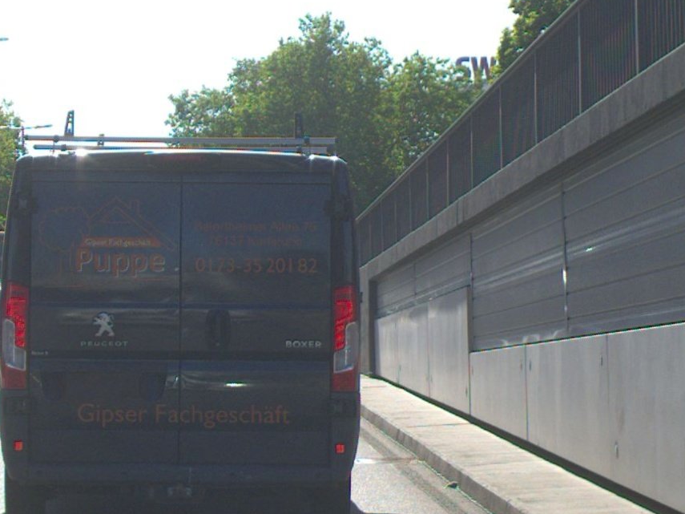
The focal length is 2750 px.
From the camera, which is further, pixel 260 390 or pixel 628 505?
pixel 628 505

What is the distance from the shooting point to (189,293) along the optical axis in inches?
582

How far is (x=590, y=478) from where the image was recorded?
18.1 meters

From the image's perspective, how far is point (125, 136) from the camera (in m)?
17.3

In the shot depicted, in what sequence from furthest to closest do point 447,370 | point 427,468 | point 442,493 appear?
point 447,370 → point 427,468 → point 442,493

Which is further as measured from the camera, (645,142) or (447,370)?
(447,370)

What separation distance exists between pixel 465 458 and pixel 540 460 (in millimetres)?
819

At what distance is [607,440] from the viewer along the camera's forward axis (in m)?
17.4

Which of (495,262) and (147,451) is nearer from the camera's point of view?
(147,451)

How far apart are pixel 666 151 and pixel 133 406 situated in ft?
10.8

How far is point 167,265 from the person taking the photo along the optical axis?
14775 millimetres

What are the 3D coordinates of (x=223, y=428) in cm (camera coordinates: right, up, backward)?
(-64, -92, -1479)

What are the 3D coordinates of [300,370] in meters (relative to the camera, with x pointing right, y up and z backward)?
(-0.23, -0.60, -14.76)

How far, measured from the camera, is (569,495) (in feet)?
54.9

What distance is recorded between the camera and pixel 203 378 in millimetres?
14770

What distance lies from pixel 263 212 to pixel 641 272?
2.74 m

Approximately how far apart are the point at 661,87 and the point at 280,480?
148 inches

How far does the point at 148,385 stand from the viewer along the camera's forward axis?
14.6 m

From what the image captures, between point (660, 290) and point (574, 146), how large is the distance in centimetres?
278

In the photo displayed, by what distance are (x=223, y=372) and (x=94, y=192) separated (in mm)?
1193

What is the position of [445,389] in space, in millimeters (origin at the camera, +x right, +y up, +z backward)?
(1093, -1393, -29226)

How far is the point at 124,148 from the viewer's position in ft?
52.6

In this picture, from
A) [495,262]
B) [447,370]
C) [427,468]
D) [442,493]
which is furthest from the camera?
[447,370]
